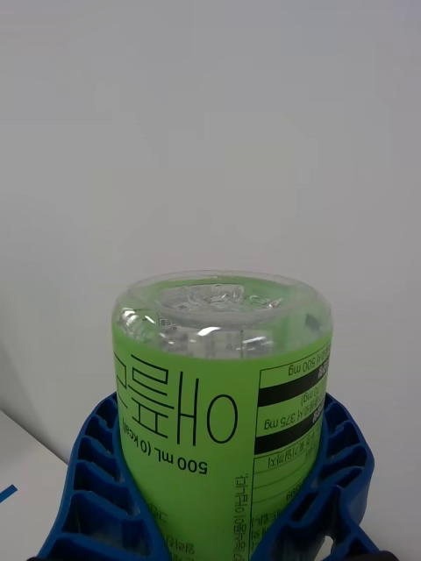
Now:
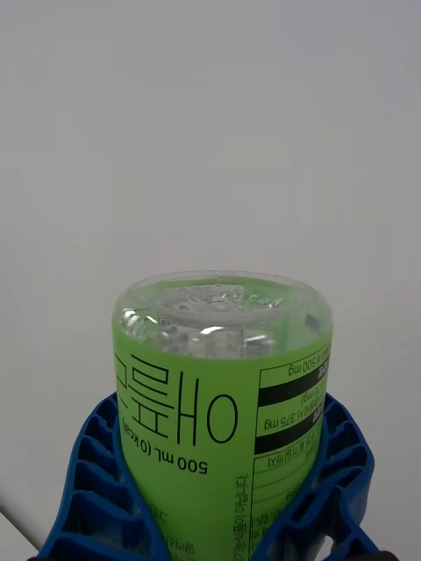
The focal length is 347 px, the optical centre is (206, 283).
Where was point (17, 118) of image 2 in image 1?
[62, 145]
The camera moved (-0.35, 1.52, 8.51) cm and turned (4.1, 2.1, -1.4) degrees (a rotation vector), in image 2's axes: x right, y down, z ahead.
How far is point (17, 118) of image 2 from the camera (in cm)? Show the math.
In image 1: (62, 145)
Lens distortion: too large to triangulate
Depth ≈ 30.4 cm
